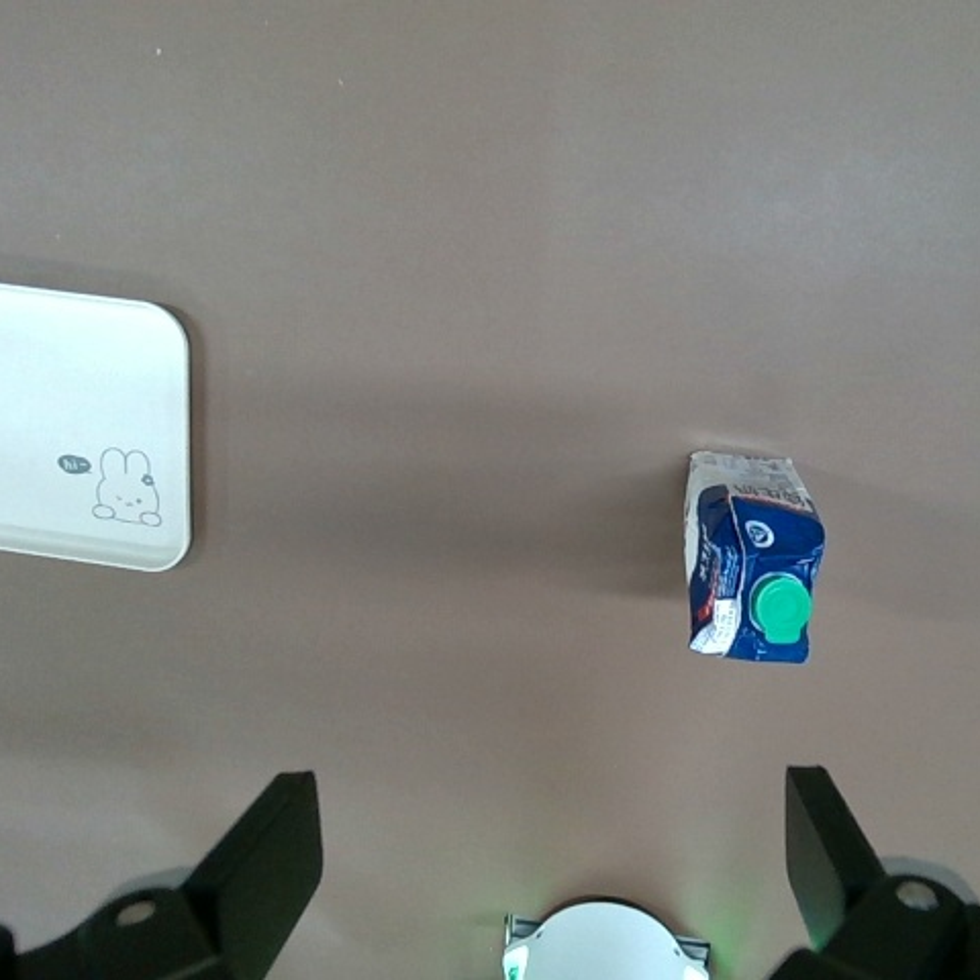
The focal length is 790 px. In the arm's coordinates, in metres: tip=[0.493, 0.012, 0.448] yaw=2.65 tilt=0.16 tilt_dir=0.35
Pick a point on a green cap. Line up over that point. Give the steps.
Green cap: pixel (778, 597)
Spot straight below the gripper: (648, 431)
Error right in the image ≈ 0.078 m
Error up in the image ≈ -0.056 m
Image right, in the arm's axes = (cos(yaw), sin(yaw)) = (cos(2.65), sin(2.65)) = (-0.882, 0.472)
Image up, in the arm's axes = (-sin(yaw), cos(yaw)) = (-0.472, -0.882)
Move = error right · image right + error up · image up = 0.078 · (-0.882, 0.472) + (-0.056) · (-0.472, -0.882) = (-0.042, 0.086) m
New position = tip + move = (0.493, 0.012) + (-0.042, 0.086) = (0.451, 0.098) m
Length of the move = √((-0.042)² + 0.086²) = 0.096 m
Lined up to begin with (within 0.02 m)? 0.096 ≥ 0.02, so no
